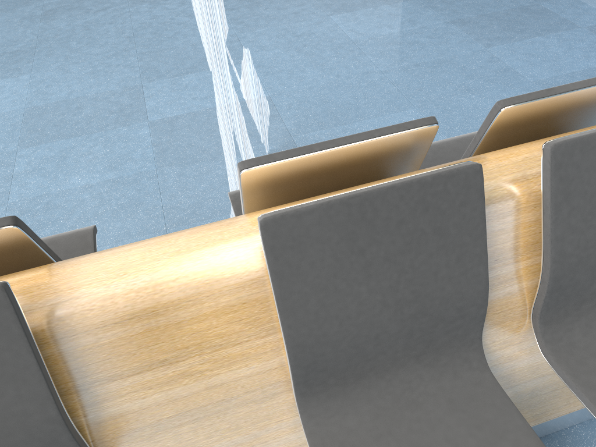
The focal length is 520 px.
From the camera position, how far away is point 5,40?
161 inches

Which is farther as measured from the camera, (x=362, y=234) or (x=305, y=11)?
(x=305, y=11)

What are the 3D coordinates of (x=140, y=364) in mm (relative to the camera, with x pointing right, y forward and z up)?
(-343, 1124, -307)

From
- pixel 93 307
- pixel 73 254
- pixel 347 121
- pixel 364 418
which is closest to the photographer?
pixel 93 307

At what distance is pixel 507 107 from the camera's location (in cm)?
125

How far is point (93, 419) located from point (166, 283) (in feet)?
1.19

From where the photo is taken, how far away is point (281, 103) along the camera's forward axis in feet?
10.1

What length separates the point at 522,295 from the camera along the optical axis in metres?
1.33

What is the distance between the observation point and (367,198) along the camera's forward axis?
105 cm

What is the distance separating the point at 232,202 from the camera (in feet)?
5.92

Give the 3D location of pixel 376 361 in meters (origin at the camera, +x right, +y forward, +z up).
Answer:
(0.19, 1.23, -0.33)

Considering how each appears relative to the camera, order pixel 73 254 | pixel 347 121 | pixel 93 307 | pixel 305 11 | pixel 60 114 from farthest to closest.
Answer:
pixel 305 11 > pixel 60 114 > pixel 347 121 > pixel 73 254 > pixel 93 307

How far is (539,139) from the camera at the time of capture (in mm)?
1472

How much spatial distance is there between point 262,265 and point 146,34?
3427mm

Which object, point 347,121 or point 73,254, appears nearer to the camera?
point 73,254

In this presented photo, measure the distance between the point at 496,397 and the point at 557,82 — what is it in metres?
2.41

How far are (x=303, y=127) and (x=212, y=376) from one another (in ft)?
6.28

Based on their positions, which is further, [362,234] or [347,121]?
[347,121]

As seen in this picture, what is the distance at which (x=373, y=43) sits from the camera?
358 centimetres

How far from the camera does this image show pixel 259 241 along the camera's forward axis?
1127 mm

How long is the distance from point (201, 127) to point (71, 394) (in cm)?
205

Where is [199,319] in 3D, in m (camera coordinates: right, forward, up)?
(-0.21, 1.12, -0.21)

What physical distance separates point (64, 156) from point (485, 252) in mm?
2420
